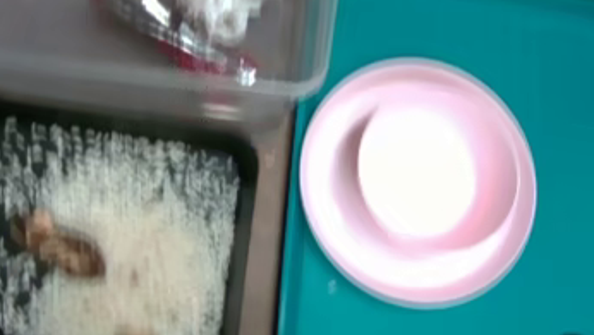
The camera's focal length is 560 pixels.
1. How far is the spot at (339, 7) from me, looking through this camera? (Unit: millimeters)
Its depth is about 460 millimeters.
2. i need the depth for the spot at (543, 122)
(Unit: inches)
19 inches.
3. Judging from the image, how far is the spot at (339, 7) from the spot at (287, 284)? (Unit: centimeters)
Just about 23 centimeters.
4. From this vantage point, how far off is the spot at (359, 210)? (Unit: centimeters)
The depth is 42 centimeters.
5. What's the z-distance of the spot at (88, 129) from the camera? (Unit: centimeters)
Depth: 40 centimeters.
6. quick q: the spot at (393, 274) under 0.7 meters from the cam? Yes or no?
Yes.
